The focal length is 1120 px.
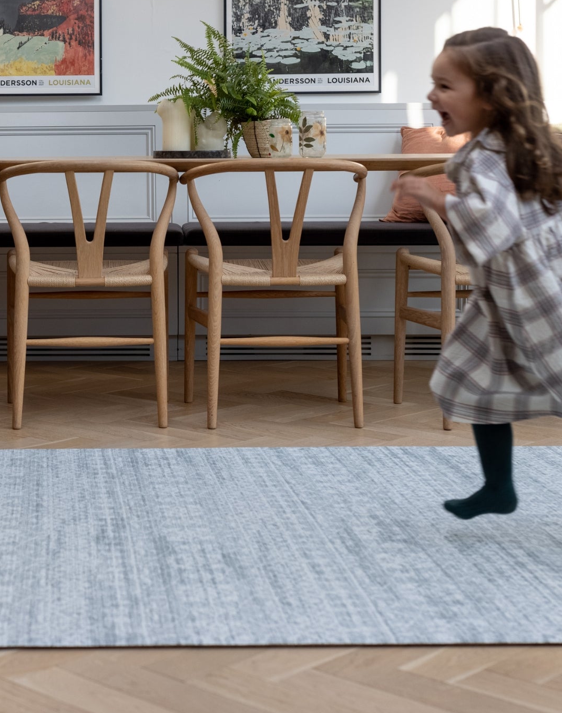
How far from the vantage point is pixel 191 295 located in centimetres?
358

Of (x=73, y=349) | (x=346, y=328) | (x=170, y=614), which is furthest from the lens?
(x=73, y=349)

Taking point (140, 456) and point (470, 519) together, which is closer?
point (470, 519)

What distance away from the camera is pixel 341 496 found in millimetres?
2432

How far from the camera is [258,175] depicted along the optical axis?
4.85 metres

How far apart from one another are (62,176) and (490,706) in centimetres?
382

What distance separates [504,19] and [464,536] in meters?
3.73

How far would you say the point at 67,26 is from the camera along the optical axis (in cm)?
524

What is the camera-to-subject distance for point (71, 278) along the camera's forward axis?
3190 millimetres

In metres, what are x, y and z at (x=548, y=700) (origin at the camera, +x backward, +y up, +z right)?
(-1.42, -0.44, 0.34)

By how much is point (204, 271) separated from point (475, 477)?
1.09m

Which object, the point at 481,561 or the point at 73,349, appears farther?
the point at 73,349

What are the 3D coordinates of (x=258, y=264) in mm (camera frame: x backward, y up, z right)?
(-3575, 291, -71)

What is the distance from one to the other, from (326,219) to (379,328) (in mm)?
611

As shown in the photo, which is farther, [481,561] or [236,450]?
[236,450]

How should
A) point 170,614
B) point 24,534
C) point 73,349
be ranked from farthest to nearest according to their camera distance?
point 73,349, point 24,534, point 170,614

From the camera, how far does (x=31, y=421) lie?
337 centimetres

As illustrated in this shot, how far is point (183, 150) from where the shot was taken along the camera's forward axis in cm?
382

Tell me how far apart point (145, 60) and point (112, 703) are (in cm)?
427

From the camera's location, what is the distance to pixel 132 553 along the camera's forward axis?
2.03 metres

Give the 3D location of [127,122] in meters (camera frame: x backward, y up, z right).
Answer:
(-5.01, 1.04, -0.68)

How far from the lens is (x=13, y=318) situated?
11.9 ft

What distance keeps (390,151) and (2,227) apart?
1.76m
